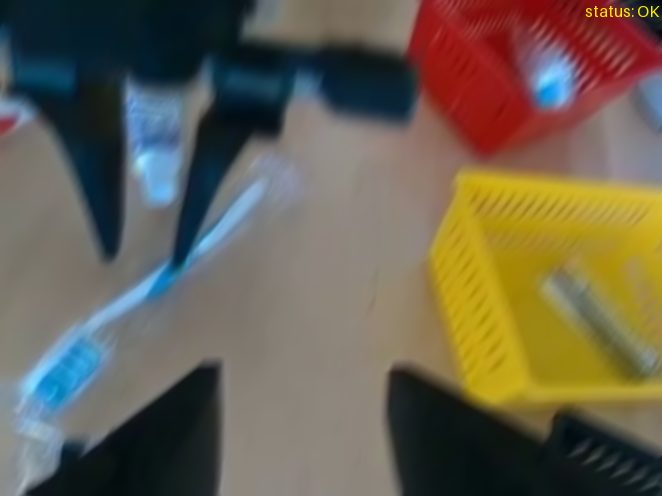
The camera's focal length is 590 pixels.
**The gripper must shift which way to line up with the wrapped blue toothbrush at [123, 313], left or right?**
left

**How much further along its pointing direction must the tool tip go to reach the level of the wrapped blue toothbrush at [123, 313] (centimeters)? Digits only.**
15.1

